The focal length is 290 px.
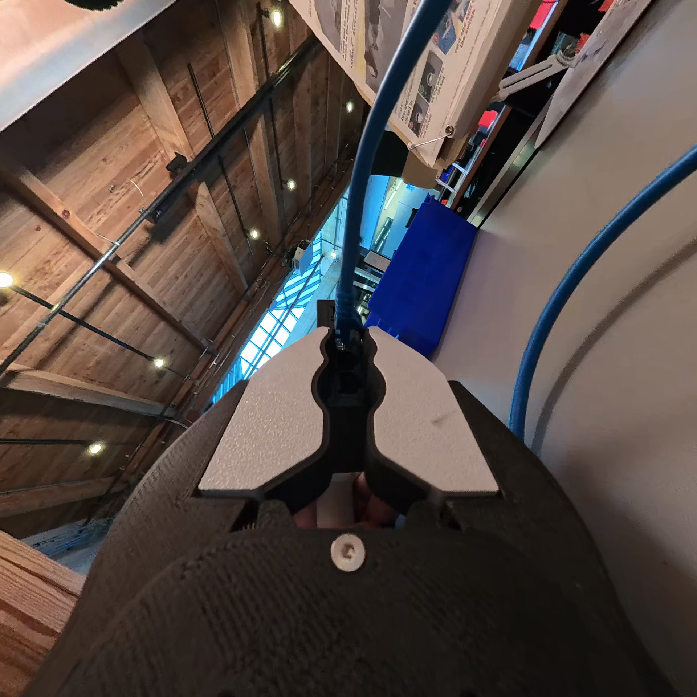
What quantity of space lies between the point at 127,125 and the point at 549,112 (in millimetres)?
3434

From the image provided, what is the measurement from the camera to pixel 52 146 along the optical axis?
2.120 metres

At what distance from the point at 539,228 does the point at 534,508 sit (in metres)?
0.247

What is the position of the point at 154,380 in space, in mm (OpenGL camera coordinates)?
(-2976, -492, -4476)

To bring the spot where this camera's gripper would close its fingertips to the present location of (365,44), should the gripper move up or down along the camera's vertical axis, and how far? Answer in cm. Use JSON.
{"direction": "up", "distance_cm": 38.9}

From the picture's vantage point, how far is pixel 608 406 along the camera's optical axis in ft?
0.327

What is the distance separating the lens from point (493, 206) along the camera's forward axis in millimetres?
459

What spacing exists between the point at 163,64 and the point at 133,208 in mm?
1257

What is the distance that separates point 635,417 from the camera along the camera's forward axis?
89 millimetres

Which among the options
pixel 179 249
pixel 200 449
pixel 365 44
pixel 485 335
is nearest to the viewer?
pixel 200 449

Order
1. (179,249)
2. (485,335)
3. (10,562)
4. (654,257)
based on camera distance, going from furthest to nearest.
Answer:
(179,249) → (10,562) → (485,335) → (654,257)

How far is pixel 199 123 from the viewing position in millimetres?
3165

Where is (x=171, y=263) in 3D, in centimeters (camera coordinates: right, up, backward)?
(-226.2, 108.6, -372.9)

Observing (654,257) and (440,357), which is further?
(440,357)

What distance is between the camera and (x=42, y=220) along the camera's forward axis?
7.416 feet

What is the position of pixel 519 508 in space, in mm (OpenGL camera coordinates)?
(35, -33, -60)

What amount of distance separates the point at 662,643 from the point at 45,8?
8.462 ft

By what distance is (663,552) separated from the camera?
6.8 cm

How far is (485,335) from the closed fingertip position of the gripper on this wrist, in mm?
143

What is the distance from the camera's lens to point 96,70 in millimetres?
2146

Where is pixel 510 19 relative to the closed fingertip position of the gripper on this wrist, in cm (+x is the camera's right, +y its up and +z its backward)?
(13.4, 26.5, -9.8)

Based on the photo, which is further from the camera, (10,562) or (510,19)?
(10,562)

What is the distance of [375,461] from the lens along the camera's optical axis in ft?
0.233

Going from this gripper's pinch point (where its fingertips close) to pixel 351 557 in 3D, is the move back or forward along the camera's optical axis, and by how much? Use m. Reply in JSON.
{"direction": "back", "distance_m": 0.092}

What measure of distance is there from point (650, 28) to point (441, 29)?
17.6cm

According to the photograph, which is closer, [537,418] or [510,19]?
[537,418]

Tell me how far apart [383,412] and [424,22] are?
0.308 ft
